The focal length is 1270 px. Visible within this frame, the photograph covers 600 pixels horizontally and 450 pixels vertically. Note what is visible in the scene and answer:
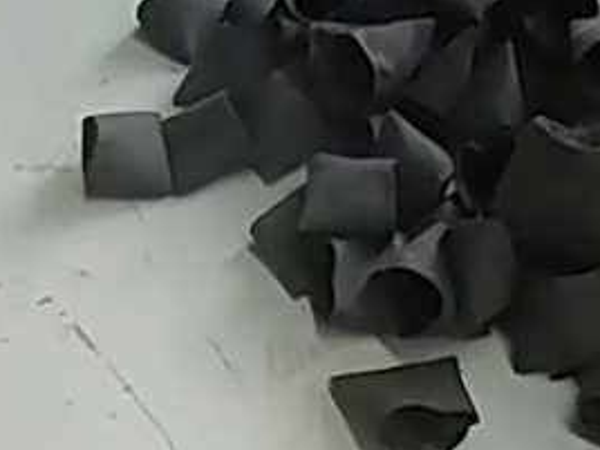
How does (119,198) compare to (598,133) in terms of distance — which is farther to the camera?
(119,198)

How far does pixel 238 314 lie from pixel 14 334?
0.09m

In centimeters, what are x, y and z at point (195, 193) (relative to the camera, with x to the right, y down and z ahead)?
(-4.4, -1.3, 53.4)

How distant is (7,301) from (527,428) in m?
0.20

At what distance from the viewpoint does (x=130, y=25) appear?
61.1 cm

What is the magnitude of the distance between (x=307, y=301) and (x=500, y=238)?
0.257 feet

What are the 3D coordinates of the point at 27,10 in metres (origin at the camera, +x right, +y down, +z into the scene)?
(-0.137, -0.109, 0.638)

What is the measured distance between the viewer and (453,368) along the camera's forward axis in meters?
0.47

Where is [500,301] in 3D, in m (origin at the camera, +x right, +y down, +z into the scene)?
(0.071, 0.027, 0.469)

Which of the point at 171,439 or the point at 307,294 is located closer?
the point at 171,439

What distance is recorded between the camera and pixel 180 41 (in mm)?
593

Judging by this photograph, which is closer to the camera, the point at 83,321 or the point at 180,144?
the point at 83,321

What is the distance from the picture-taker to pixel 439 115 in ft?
1.75

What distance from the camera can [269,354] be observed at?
477 mm

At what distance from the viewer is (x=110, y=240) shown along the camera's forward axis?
0.51m

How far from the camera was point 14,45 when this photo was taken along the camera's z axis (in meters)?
0.61

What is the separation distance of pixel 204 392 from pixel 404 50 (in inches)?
6.40

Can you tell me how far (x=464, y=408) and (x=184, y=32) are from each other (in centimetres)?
23.7

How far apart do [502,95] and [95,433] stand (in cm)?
21.3

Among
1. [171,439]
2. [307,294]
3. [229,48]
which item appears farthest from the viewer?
[229,48]

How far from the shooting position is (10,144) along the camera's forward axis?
0.55m

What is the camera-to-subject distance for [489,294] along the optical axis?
46.4 centimetres

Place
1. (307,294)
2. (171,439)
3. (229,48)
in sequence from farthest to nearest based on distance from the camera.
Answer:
(229,48)
(307,294)
(171,439)
